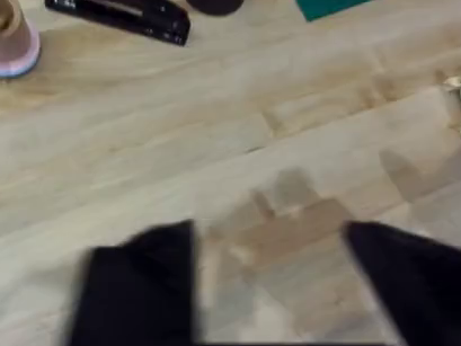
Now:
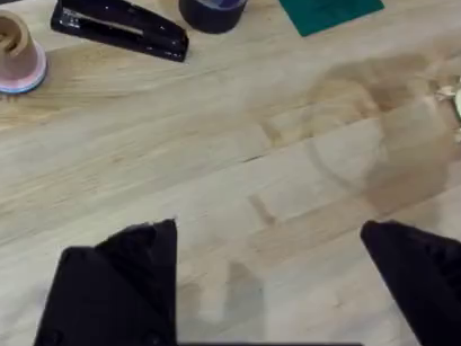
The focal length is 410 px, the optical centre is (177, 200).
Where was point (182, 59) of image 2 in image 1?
[183, 42]
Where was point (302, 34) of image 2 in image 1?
[308, 19]
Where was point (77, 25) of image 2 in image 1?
[72, 3]
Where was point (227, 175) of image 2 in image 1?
[228, 166]
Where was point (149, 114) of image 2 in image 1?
[148, 101]
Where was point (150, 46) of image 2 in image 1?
[150, 28]
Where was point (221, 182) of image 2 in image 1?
[222, 173]
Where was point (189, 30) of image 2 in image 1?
[191, 12]
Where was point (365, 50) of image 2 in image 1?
[372, 37]
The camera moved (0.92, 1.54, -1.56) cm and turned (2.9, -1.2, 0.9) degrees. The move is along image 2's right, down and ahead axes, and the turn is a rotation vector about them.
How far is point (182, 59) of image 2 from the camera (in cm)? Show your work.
In image 1: (183, 42)
Lens distortion: small
Without the rotation = (183, 42) rotated by (-2.9, 1.2, -0.9) degrees = (189, 65)
Shift in x = 189 - 182 = 7 px, too small to triangulate
Depth ≈ 56.3 cm
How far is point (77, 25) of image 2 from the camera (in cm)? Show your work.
In image 1: (72, 3)
Lens distortion: small
Without the rotation = (72, 3) rotated by (-2.9, 1.2, -0.9) degrees = (81, 30)
Shift in y = 30 - 25 = 5 px, too small to triangulate
Depth ≈ 54.4 cm
